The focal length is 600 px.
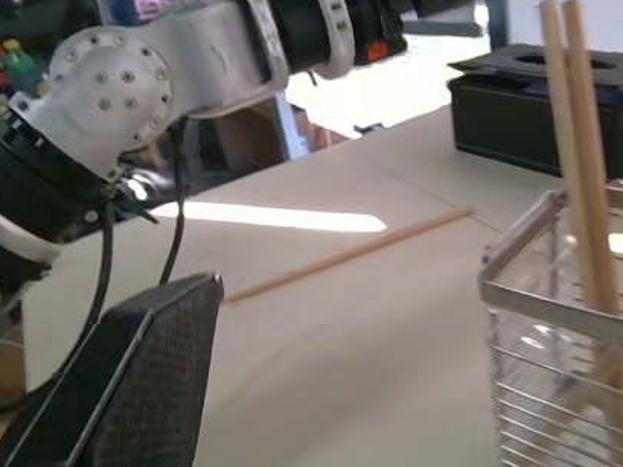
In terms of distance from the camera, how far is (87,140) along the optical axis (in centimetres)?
29.0

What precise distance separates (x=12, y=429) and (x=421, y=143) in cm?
70.1

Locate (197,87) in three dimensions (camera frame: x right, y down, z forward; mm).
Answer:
(-58, -74, 309)

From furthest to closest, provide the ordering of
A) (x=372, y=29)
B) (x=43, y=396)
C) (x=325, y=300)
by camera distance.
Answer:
1. (x=325, y=300)
2. (x=372, y=29)
3. (x=43, y=396)

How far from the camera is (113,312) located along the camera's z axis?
7.9 centimetres

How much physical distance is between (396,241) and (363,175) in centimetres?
16.5

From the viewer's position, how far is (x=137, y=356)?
0.229ft

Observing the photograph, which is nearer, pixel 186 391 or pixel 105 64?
pixel 186 391

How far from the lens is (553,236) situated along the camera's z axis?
0.265 m

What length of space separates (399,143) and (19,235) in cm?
53.1

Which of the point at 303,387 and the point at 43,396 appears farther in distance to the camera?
the point at 303,387

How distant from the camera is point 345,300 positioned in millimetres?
473

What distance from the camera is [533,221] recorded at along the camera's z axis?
0.250m

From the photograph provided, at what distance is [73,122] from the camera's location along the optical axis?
286mm

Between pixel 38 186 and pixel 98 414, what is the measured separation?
0.831ft

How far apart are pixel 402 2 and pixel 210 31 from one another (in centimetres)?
10.6

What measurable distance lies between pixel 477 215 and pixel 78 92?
37.7 cm

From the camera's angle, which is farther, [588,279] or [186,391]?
[588,279]

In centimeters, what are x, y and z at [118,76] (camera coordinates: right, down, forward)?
(-9.1, -7.4, 28.8)

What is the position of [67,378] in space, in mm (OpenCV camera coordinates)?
(-27, 16, 67)

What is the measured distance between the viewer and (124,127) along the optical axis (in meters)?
0.295

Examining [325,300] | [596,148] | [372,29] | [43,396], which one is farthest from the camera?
[325,300]

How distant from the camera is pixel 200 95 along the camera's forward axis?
12.21 inches
